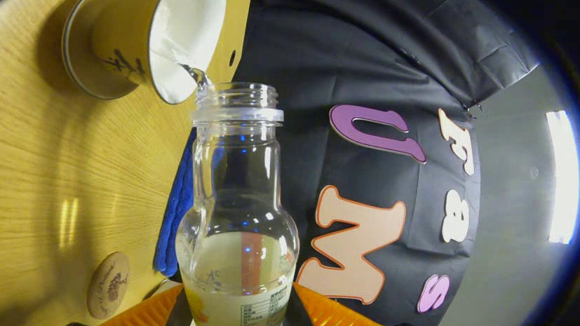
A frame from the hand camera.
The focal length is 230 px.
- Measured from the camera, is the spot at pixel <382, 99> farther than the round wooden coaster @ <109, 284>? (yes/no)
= Yes.
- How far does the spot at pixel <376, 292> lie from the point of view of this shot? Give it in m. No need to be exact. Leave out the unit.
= 0.56
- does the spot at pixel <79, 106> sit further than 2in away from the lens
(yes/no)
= Yes.
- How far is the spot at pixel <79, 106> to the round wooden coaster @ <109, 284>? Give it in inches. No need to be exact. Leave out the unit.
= 7
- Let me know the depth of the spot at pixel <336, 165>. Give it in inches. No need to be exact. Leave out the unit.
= 26
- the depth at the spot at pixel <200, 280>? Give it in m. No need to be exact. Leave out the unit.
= 0.07
